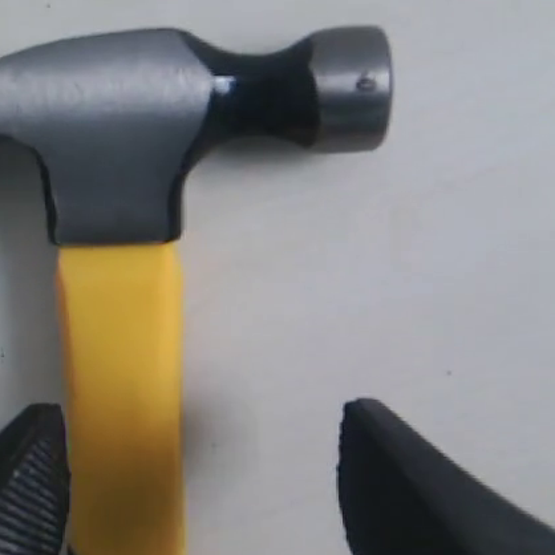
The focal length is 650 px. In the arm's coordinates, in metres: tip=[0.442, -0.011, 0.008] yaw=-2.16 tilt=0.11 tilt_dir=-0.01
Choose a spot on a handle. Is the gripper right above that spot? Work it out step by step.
Handle: pixel (120, 360)
Spot straight below the gripper: (201, 365)
Error right in the picture ≈ -0.015 m
Error up in the picture ≈ 0.010 m
Picture right, in the arm's axes = (cos(yaw), sin(yaw)) = (cos(-2.16), sin(-2.16)) = (-0.556, -0.831)
Picture up, in the arm's axes = (-sin(yaw), cos(yaw)) = (0.831, -0.556)
Move = error right × picture right + error up × picture up = -0.015 × (-0.556, -0.831) + 0.010 × (0.831, -0.556) = (0.017, 0.007) m
New position = tip + move = (0.442, -0.011) + (0.017, 0.007) = (0.459, -0.004) m
Length of the move = √(0.017² + 0.007²) = 0.018 m
Lined up (within 0.02 m)? 0.018 < 0.02, so yes
